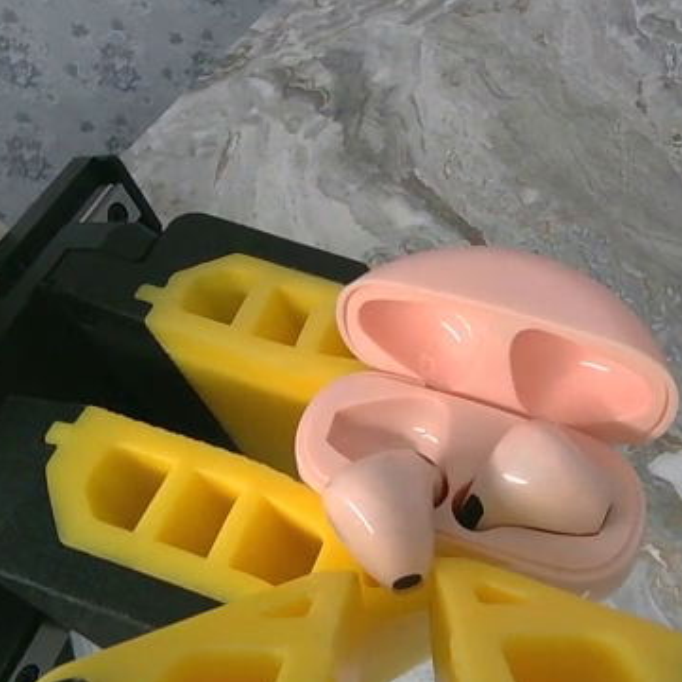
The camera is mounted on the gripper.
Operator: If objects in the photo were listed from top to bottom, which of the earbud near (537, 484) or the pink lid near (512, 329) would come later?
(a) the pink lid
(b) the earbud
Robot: (b)
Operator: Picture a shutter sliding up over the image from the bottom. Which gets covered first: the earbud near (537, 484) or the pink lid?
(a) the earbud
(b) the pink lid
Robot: (a)
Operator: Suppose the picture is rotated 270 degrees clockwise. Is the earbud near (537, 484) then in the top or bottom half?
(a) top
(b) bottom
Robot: (a)
